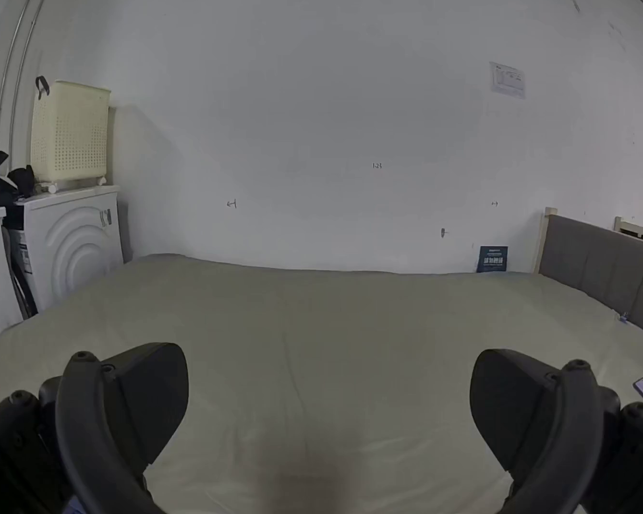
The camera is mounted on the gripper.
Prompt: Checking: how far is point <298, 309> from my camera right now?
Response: 83.7 cm

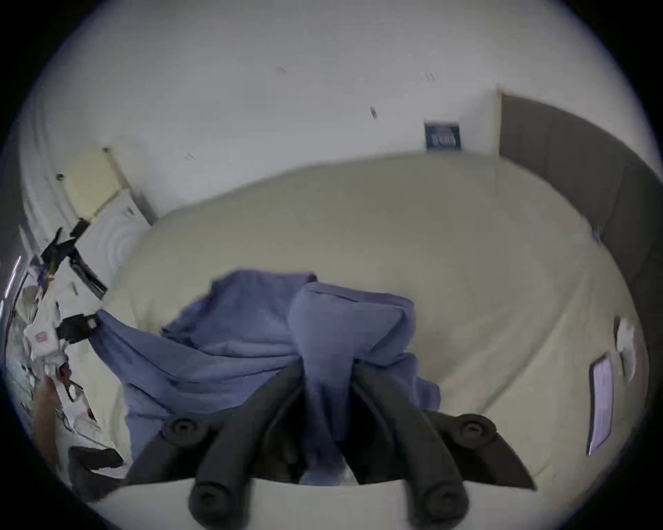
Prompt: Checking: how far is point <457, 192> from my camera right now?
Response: 41.3 cm

